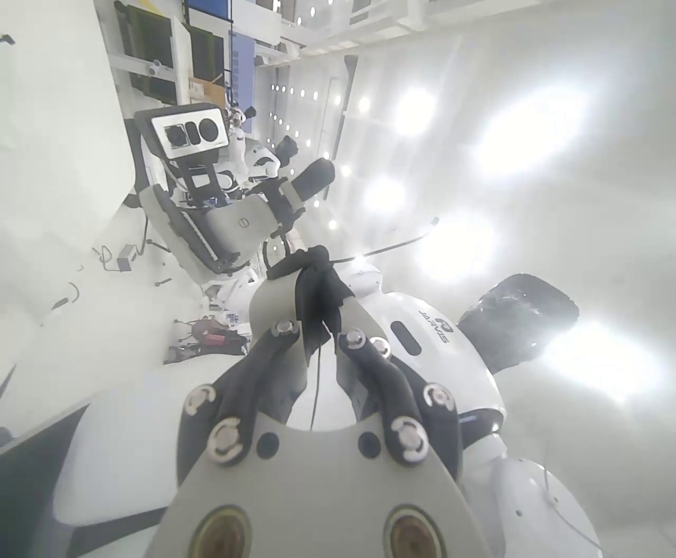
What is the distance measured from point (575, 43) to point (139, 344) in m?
5.309

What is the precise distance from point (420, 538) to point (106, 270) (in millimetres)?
2271

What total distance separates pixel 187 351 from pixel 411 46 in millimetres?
6122

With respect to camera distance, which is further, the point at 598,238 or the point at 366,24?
the point at 366,24

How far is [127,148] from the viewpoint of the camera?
521 mm

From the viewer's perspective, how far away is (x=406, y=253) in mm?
4489

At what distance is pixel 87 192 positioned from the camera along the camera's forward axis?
0.368 m

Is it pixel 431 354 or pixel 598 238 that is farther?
pixel 598 238

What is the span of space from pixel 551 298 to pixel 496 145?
3.600m

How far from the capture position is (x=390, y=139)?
4.619 metres

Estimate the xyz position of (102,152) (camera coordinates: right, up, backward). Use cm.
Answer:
(-39.5, 22.0, -41.7)

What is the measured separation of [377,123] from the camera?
4843 millimetres

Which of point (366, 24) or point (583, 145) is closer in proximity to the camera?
point (583, 145)

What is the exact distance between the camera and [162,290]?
2.939 m

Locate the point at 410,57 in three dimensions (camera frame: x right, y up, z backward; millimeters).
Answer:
(1493, 3836, -4117)

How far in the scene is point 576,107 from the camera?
2418 millimetres

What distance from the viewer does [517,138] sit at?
2887mm
